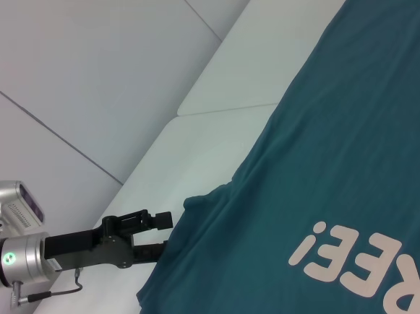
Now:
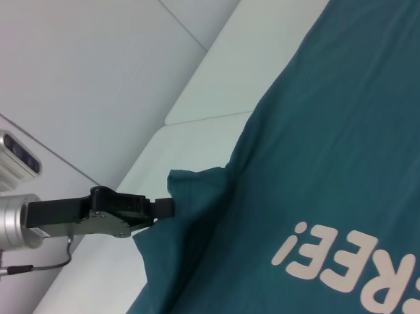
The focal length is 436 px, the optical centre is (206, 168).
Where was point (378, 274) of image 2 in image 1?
[402, 280]
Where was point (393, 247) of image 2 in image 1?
[418, 253]
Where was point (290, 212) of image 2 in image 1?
[309, 211]
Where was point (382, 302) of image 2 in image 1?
[406, 309]
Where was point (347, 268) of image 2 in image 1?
[369, 272]
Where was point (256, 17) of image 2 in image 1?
[273, 7]
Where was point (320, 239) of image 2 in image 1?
[340, 240]
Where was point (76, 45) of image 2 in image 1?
[90, 32]
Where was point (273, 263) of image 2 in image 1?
[290, 263]
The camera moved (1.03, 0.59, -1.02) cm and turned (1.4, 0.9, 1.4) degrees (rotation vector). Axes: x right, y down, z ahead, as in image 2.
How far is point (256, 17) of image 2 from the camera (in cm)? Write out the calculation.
Match in image 1: (273, 7)
Lens distortion: small
With the camera's turn undone = (273, 7) rotated by (-1.4, -0.9, -1.4) degrees = (262, 18)
Shift in x = 262 − 256 = 6 px, too small to triangulate
Estimated depth ≈ 87.7 cm
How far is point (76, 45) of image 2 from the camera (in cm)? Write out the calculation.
Match in image 1: (90, 32)
Lens distortion: small
With the camera's turn undone = (90, 32) rotated by (-1.4, -0.9, -1.4) degrees = (80, 46)
Shift in x = 80 − 76 = 4 px, too small to triangulate
Estimated depth ≈ 85.8 cm
